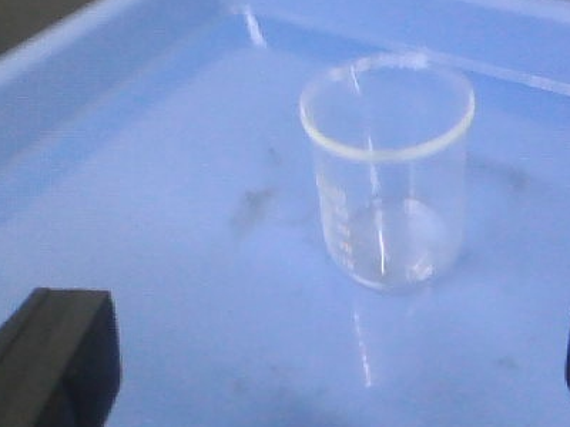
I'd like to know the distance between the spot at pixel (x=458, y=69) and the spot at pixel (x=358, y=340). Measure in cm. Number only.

14.2

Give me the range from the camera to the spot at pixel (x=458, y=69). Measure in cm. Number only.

29.5

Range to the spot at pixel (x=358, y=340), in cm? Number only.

20.8

